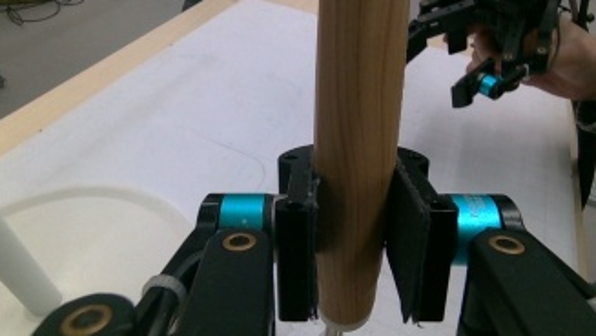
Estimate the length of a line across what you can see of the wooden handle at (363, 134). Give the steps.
True size ≈ 1.8 cm
Edge pixels: (316, 132), (396, 137)
Size in the image = √((396 − 316)² + (137 − 132)²) = 80 px
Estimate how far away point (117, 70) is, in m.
0.479
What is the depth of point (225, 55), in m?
0.516
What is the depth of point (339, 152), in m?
0.087
